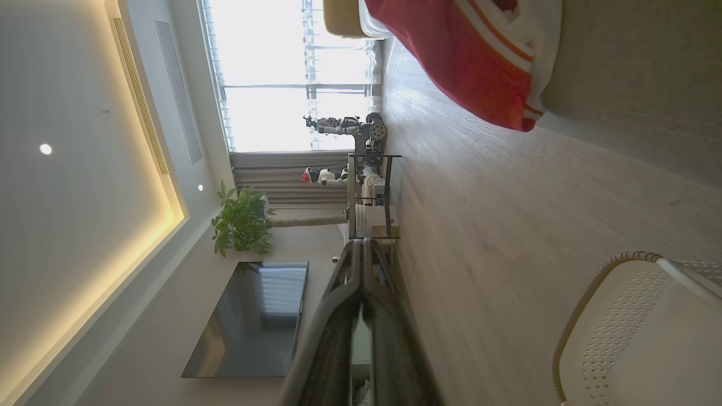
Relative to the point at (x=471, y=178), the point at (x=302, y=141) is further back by 2.93 m.
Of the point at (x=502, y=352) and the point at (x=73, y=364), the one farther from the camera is the point at (x=73, y=364).
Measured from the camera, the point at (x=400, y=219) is 2.54 m away.
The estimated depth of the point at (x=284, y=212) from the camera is 4.14 m.
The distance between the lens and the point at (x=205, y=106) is 3.77 m.
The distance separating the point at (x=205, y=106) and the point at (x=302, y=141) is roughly 1.36 m.
